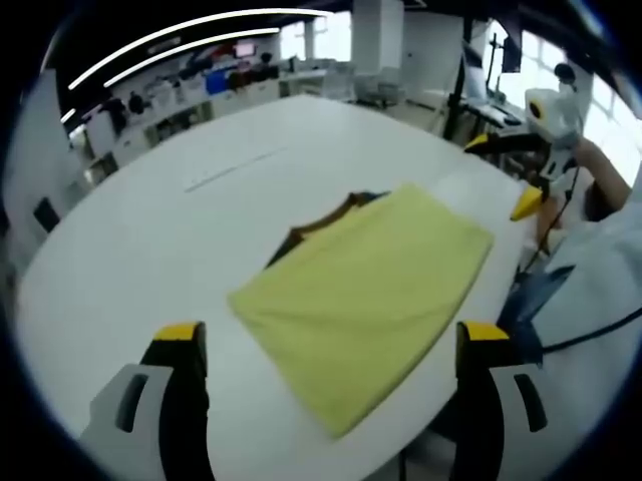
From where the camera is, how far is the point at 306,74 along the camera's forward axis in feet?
7.647

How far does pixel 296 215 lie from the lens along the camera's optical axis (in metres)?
0.331

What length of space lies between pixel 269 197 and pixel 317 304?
0.218 metres

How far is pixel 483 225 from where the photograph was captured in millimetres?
313

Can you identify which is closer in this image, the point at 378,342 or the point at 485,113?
the point at 378,342

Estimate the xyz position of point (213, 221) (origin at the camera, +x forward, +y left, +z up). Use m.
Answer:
(0.326, 0.198, 0.023)

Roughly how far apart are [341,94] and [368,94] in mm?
1276

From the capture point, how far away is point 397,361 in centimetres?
17.9

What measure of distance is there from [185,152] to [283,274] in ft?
2.004

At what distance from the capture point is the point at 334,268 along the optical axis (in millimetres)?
261

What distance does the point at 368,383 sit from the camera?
0.543 ft

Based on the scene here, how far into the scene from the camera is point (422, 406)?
146mm

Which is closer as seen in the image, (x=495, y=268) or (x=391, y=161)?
(x=495, y=268)

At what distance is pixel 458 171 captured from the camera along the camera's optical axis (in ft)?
1.438

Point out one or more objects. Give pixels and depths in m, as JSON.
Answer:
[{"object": "white counter", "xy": [151, 230], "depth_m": 0.314}, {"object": "folded yellow garment", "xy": [366, 295], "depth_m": 0.234}]

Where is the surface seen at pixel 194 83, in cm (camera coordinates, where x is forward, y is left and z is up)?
(144.8, 140.1, 157.7)

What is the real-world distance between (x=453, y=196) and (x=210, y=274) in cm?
44.5

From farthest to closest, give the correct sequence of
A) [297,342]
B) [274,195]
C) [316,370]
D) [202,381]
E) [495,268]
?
1. [274,195]
2. [495,268]
3. [297,342]
4. [316,370]
5. [202,381]
